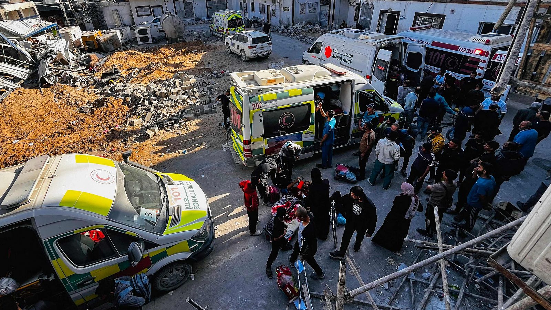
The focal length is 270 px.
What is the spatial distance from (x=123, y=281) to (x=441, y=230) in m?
5.79

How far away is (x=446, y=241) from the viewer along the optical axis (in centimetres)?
525

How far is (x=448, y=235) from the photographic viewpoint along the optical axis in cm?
532

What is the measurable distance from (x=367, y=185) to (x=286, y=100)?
118 inches

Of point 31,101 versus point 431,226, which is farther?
point 31,101

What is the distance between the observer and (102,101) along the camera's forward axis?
1167 cm

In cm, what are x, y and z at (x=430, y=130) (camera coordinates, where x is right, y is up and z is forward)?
(374, 59, 651)

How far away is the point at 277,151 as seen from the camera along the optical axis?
23.3 ft

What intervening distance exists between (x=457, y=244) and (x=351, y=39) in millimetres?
9177

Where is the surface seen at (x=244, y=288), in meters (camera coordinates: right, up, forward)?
(-0.52, -2.26, 4.56)

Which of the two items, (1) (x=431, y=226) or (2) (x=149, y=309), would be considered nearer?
(2) (x=149, y=309)

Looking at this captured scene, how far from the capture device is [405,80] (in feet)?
31.5

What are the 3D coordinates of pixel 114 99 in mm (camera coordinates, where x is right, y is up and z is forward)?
(-6999, 2438, 11781)

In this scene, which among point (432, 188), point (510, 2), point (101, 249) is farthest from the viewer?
point (432, 188)

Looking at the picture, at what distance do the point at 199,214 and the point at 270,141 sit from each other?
2840 millimetres

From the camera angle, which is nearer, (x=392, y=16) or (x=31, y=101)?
(x=31, y=101)

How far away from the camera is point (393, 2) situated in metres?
17.2

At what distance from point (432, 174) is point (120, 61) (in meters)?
18.4

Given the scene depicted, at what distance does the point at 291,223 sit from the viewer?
441cm

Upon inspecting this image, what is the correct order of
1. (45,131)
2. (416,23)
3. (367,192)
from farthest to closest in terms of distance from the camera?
(416,23), (45,131), (367,192)

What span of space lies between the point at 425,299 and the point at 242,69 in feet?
48.5

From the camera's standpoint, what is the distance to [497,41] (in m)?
9.75

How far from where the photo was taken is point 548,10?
238 cm
